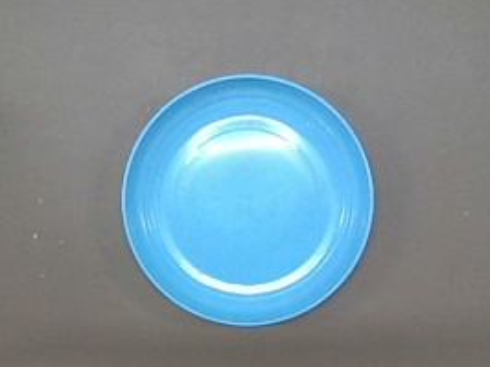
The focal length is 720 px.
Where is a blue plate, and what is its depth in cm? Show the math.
Location: (247, 187)
Edges: (122, 201), (373, 201)
Size in the image = 373 - 122 = 251 px
Real size ≈ 19.9 cm
Depth = focal length · real size / size in the image = 720 · 19.9 / 251 = 57.1 cm
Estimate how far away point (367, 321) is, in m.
0.594
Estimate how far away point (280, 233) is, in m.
0.582
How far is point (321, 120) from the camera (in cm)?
56.4
